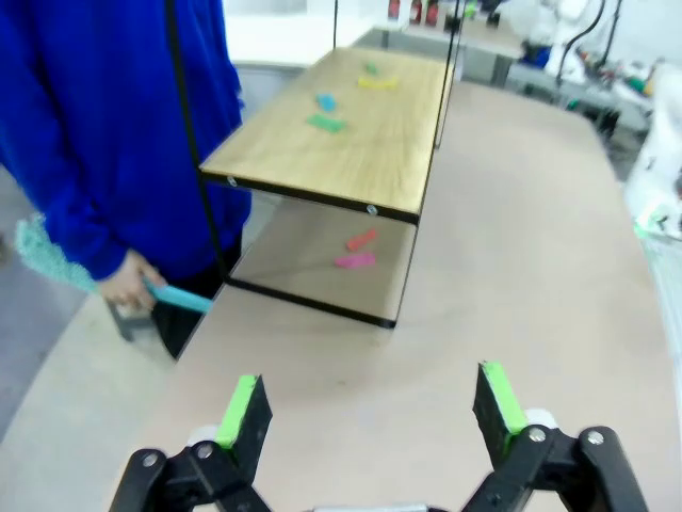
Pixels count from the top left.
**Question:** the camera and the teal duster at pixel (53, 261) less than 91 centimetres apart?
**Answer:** Yes

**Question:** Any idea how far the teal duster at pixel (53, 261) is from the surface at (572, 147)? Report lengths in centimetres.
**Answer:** About 102.5 centimetres

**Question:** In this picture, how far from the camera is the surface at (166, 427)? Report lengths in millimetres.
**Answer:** About 325 millimetres

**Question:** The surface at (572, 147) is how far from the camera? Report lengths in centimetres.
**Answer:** About 72.6 centimetres

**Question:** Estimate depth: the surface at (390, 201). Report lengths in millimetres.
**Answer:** About 305 millimetres

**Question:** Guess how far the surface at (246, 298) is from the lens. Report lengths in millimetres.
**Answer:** About 435 millimetres

